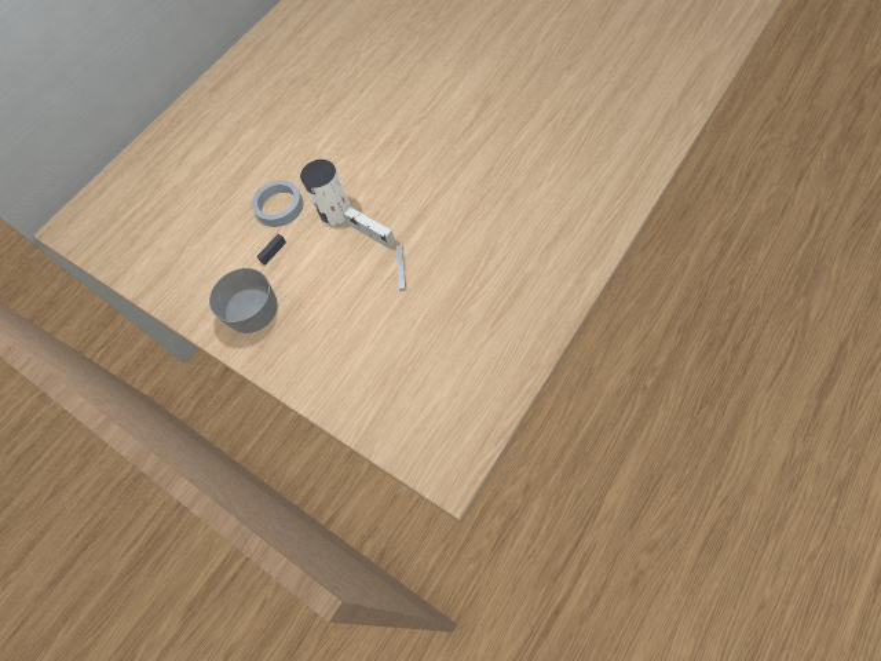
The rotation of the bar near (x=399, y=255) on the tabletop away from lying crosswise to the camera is 85 degrees.
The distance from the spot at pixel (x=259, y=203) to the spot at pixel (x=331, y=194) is 19.9 centimetres.
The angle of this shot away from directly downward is 28 degrees.
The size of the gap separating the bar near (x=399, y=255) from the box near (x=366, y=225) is 1.1 centimetres.
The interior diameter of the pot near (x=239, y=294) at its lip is 10.8 centimetres.
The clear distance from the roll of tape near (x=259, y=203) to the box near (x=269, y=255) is 3.4 centimetres.
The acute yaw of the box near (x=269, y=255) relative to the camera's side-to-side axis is 54 degrees.
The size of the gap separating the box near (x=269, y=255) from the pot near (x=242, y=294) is 4.3 centimetres.
